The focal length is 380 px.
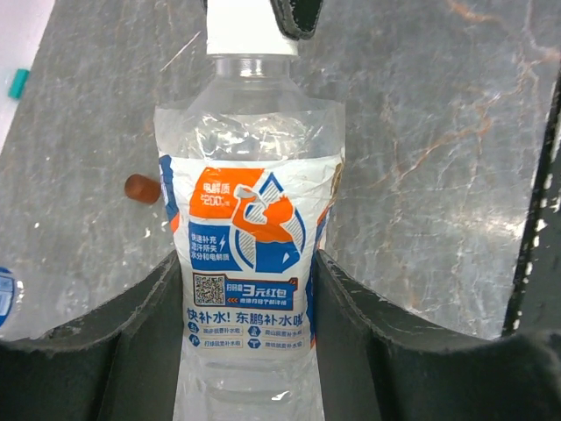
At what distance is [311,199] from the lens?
11.5cm

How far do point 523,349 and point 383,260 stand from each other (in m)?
0.294

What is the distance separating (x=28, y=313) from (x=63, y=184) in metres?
0.175

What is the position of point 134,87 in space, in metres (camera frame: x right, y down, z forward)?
(-0.192, -0.161, 0.484)

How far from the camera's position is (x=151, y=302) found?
9.1 cm

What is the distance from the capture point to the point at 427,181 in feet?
1.062

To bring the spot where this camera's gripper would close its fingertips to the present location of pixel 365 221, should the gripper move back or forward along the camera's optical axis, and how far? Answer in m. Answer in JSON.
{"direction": "forward", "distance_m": 0.187}

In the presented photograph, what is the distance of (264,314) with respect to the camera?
12.2 centimetres

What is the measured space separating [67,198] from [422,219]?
439 mm

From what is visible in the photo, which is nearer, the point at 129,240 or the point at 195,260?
the point at 195,260

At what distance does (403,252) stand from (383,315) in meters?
0.245

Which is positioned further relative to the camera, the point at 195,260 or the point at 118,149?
the point at 118,149

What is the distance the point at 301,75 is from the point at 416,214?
0.599 ft

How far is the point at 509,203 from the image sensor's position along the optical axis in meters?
0.298

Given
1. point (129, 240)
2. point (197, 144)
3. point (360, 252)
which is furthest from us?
point (129, 240)

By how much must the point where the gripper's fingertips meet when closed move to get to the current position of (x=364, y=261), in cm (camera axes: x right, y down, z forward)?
(8.3, 2.5, 18.0)

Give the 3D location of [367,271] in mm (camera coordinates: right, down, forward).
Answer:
(73, 52, 326)

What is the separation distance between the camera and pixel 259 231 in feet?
0.371

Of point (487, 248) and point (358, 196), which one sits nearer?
point (487, 248)

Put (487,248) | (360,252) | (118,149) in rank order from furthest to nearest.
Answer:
(118,149) → (360,252) → (487,248)

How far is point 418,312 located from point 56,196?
0.469 metres

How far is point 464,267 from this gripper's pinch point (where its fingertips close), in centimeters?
21.6

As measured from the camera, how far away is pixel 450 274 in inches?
11.91

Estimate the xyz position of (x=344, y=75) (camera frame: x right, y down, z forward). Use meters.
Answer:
(0.061, -0.131, 0.373)

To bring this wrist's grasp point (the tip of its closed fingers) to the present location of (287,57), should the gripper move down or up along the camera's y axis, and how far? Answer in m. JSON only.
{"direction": "up", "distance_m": 0.068}

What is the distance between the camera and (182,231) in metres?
0.116

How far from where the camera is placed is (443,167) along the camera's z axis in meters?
0.321
